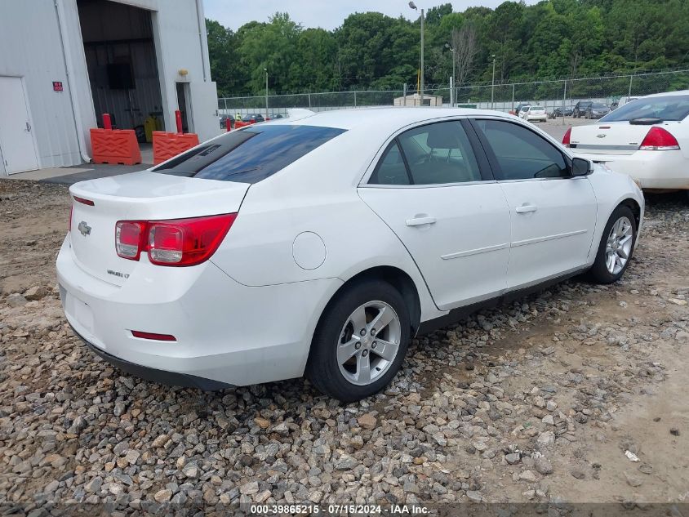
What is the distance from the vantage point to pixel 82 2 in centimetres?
2290

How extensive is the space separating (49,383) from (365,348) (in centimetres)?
203

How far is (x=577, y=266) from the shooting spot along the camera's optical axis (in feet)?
14.6

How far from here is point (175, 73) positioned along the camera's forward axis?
20136mm

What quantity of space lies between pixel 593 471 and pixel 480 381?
3.07ft

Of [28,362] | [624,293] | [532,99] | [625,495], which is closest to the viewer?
[625,495]

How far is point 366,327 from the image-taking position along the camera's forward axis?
9.90 feet

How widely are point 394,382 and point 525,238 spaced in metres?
1.38

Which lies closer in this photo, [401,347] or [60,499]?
[60,499]

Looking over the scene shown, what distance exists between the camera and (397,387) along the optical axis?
3324 millimetres

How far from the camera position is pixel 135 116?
2698cm

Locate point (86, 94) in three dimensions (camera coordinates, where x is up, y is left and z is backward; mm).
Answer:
(4766, 7479, -15807)

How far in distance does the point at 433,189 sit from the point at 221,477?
1.97m

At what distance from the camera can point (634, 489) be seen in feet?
8.03

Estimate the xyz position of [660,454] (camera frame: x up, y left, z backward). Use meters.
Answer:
(-0.96, -1.55, -2.68)

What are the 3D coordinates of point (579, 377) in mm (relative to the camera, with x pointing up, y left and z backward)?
(-746, -1470, -3411)

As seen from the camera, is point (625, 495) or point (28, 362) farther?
point (28, 362)

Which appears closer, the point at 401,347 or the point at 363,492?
the point at 363,492

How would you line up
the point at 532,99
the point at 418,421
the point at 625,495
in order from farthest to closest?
the point at 532,99
the point at 418,421
the point at 625,495

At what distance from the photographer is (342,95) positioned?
36.7m

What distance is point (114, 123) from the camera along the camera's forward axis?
1028 inches

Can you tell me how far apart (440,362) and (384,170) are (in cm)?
138

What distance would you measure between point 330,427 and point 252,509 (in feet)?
2.21
